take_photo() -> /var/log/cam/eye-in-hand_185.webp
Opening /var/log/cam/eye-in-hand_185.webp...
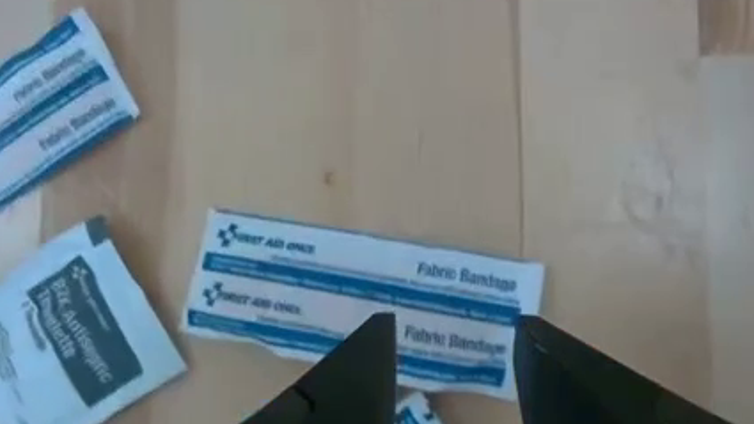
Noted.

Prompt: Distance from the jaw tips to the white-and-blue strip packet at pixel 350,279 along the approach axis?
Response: Around 3.7 centimetres

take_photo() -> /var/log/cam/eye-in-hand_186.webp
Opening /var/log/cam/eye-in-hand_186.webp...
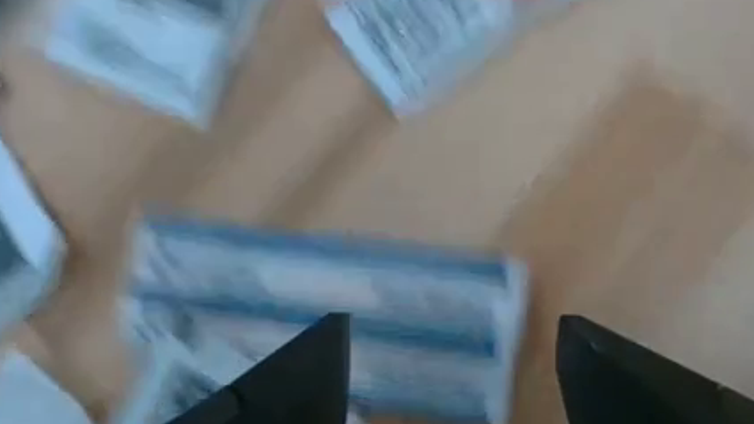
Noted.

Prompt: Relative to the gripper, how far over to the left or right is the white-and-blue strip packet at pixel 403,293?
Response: 1.0 centimetres left

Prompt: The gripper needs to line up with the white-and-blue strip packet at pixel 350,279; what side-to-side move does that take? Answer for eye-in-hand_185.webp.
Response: 2.3 centimetres left

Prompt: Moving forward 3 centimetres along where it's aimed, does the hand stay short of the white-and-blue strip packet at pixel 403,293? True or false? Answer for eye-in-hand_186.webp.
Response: False

